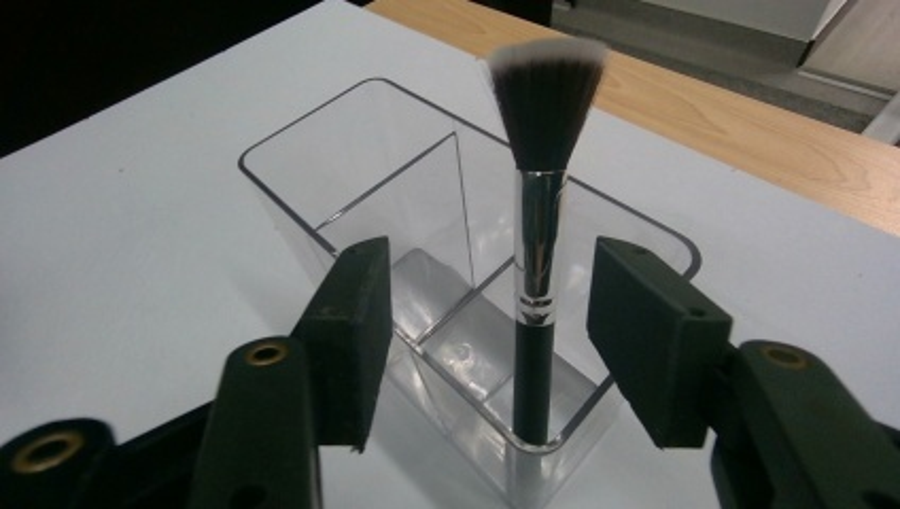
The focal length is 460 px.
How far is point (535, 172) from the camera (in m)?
0.099
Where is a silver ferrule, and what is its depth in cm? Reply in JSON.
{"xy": [538, 185], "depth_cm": 10.2}
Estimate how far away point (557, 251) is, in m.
0.120
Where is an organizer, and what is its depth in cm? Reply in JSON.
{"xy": [378, 166], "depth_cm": 19.1}
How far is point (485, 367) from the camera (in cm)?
19.9
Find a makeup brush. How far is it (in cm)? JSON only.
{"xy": [548, 68], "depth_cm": 8.5}
